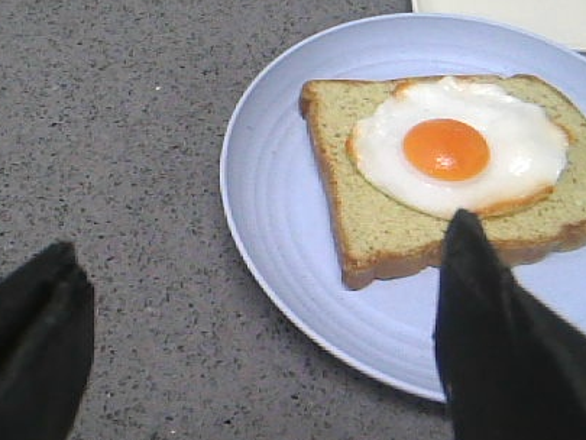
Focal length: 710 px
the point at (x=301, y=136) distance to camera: 37cm
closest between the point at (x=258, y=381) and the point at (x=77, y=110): The point at (x=258, y=381)
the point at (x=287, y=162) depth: 37cm
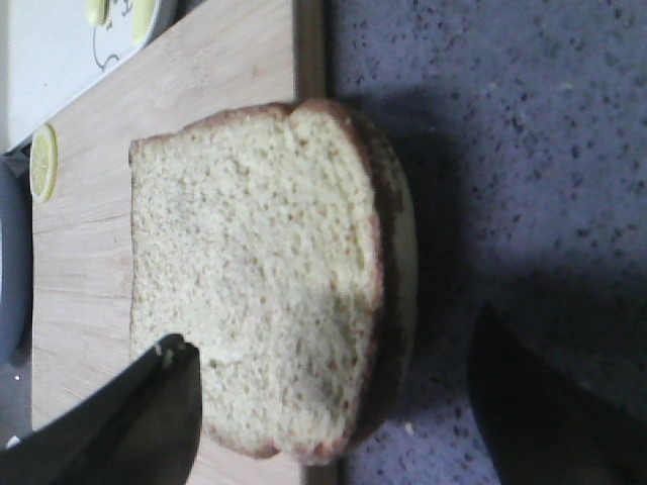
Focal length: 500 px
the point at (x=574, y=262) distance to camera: 12cm
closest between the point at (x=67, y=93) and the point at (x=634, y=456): The point at (x=634, y=456)
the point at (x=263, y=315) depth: 16cm
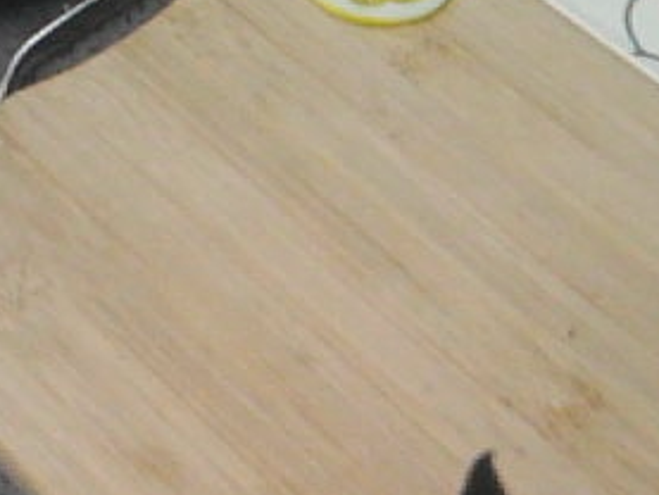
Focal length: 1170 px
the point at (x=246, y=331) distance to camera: 33cm
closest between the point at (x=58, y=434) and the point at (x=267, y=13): The point at (x=58, y=434)
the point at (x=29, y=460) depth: 30cm
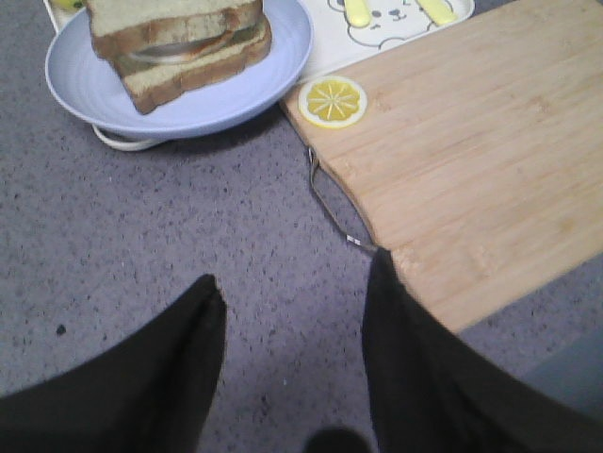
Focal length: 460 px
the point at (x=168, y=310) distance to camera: 10cm
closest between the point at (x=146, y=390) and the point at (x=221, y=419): The point at (x=146, y=390)
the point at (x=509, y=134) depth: 37cm
